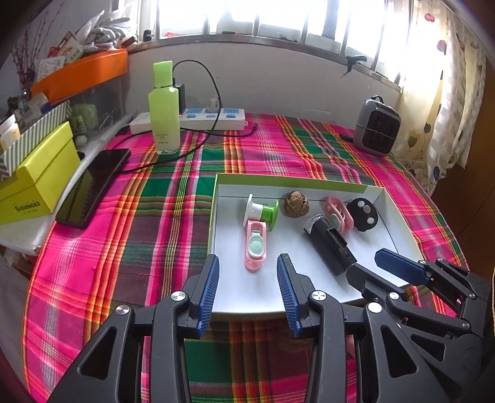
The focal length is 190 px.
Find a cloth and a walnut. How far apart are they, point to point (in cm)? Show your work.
Cloth: pixel (145, 240), depth ~ 18.3 cm
Walnut: pixel (296, 206), depth ~ 20.3 cm
Offset across the image ~ 16.7 cm
Depth offset = 20.3 - 18.3 = 2.0 cm
Straight-line distance = sqrt(offset across the image**2 + depth offset**2) = sqrt(16.7**2 + 2.0**2) = 16.8 cm
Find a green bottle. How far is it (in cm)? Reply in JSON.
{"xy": [164, 98], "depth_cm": 22.6}
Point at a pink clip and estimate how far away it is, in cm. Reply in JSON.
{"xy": [336, 207], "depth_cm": 22.2}
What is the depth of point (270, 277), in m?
0.169
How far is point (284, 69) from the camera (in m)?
0.437
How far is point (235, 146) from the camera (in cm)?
32.2
